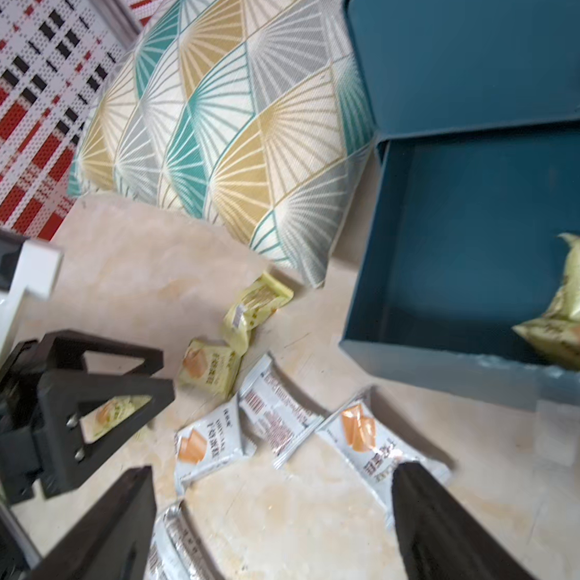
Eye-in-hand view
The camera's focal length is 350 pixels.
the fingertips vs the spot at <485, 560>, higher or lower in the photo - Higher
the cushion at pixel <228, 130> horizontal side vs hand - Left
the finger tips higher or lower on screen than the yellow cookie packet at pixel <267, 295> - Lower
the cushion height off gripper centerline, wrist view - Up by 2.8 inches
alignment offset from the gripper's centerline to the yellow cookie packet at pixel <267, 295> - Left by 0.1 inches, down by 2.8 inches
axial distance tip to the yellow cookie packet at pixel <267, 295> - 9.9 inches
